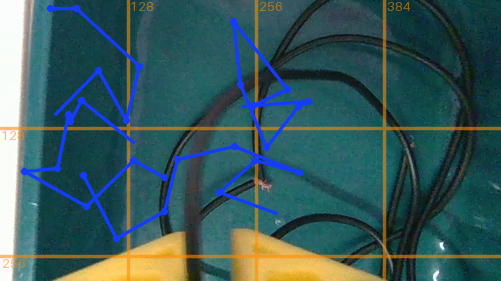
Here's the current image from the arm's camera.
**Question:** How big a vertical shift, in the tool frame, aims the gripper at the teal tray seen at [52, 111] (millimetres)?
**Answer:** up by 27 millimeters

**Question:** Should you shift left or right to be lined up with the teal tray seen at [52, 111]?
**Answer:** left

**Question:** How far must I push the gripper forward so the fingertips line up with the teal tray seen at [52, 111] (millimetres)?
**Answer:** 23 millimeters

